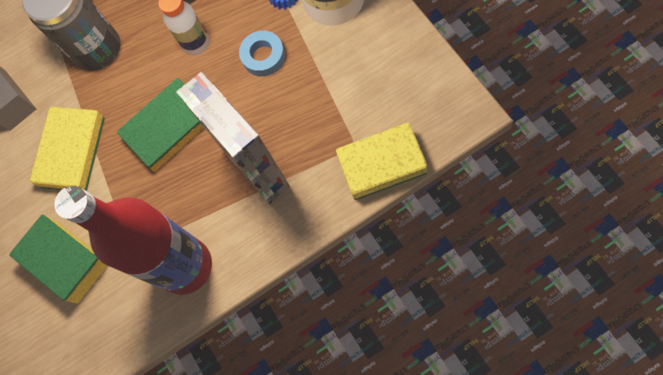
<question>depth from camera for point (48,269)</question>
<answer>Maybe 86.9 centimetres.</answer>
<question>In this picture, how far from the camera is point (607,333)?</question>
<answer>Somewhere near 163.7 centimetres.</answer>
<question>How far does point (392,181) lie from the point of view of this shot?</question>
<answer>Approximately 86.3 centimetres.</answer>
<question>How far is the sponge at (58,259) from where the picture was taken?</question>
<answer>I'd estimate 87.1 centimetres.</answer>
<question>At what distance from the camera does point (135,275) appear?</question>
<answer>The depth is 73.9 centimetres.</answer>
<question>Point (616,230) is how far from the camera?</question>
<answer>Its depth is about 170.5 centimetres.</answer>
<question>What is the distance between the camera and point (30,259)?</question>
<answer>I'd estimate 87.6 centimetres.</answer>
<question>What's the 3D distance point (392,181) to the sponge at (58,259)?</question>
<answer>I get 43.7 centimetres.</answer>
